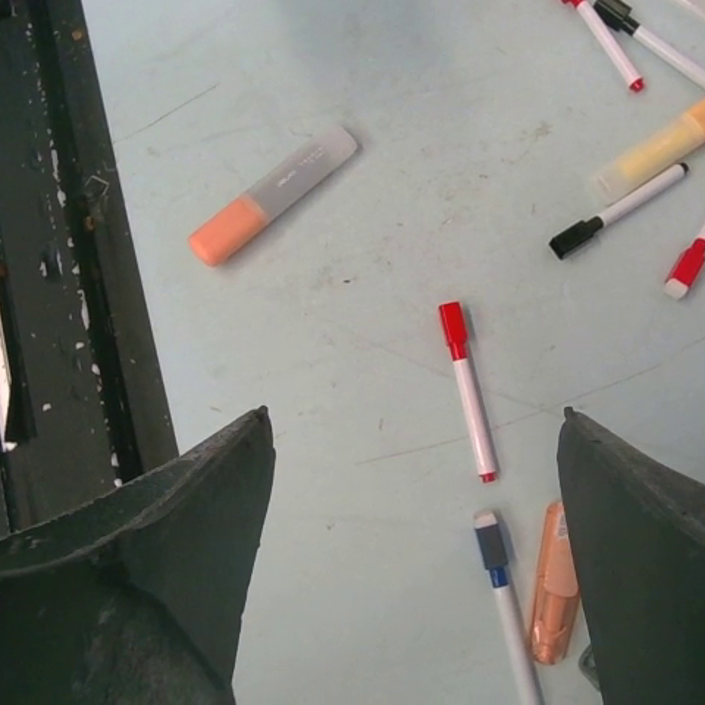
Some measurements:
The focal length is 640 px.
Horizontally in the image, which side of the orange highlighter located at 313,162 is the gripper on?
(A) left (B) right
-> (B)
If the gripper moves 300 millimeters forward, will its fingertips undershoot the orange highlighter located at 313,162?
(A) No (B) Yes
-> (A)
